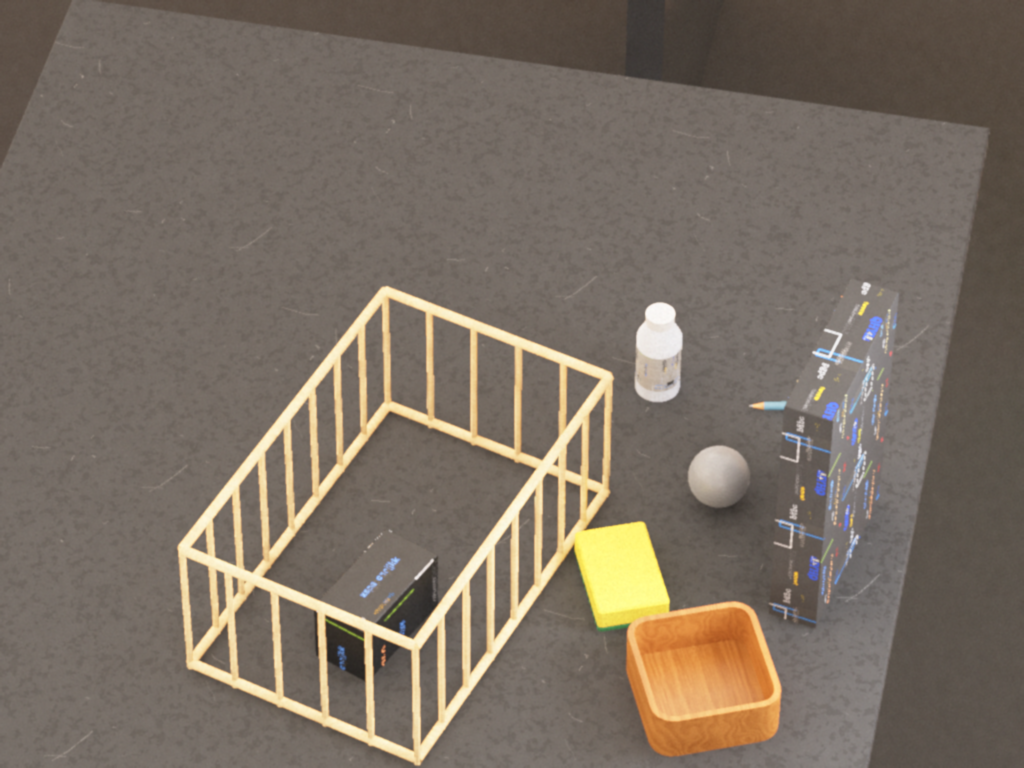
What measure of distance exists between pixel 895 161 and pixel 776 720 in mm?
841

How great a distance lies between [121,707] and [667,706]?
1.776 ft

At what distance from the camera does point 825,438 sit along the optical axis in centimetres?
411.1

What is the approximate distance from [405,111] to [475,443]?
1.726 feet

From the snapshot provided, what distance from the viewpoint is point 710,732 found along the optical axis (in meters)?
4.18

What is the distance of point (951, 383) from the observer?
5801mm

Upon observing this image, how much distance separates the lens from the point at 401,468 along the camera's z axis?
14.633ft

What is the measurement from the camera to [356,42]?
492.3 centimetres

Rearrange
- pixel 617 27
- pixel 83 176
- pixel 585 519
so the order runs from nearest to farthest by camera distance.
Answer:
pixel 585 519, pixel 83 176, pixel 617 27

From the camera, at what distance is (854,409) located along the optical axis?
4171 millimetres

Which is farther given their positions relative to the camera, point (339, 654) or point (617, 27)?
point (617, 27)

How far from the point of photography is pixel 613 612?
4.29 metres

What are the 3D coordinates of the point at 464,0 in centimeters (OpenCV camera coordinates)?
(-7.1, -56.9, 634.3)

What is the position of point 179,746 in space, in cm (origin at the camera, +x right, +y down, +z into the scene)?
(-32.7, 35.6, 420.1)

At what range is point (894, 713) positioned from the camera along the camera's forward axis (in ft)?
17.72

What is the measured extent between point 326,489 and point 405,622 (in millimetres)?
217

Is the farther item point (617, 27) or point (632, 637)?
point (617, 27)
